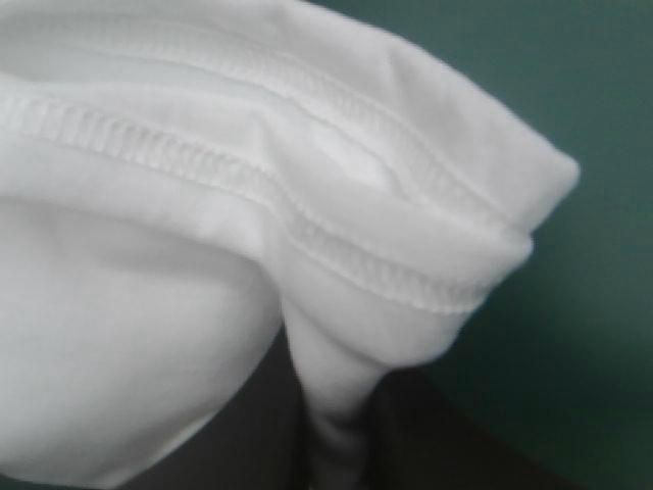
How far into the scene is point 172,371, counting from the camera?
The depth of point 172,371 is 4.6 inches.
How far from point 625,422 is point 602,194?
In the real scene, point 602,194 and point 625,422 are separated by 2.2 inches, point to point.
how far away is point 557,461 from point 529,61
The Euclidean distance from point 529,61 to point 557,461 measures 3.9 inches.
